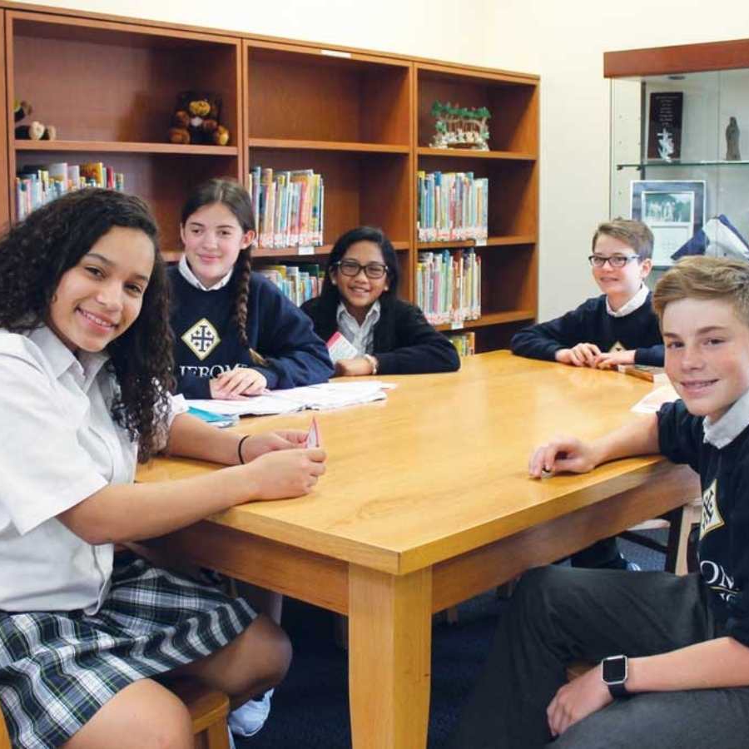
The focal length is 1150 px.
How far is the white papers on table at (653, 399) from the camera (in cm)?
256.1
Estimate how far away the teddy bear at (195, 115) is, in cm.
386.5
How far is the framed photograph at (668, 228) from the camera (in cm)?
443.4
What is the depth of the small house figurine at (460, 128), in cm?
493.8
